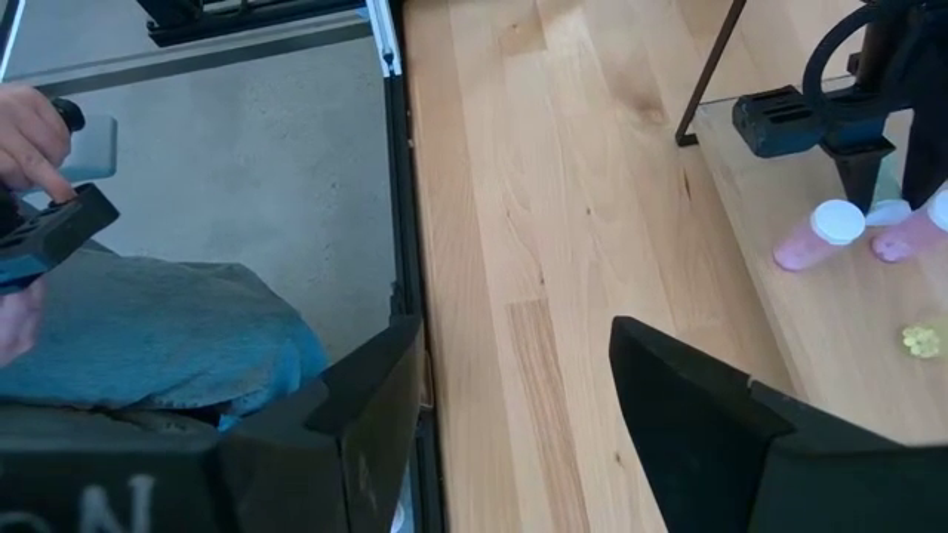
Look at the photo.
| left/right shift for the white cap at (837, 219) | Right by 20.3 centimeters. |
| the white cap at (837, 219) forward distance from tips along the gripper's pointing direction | 18.1 centimeters. |
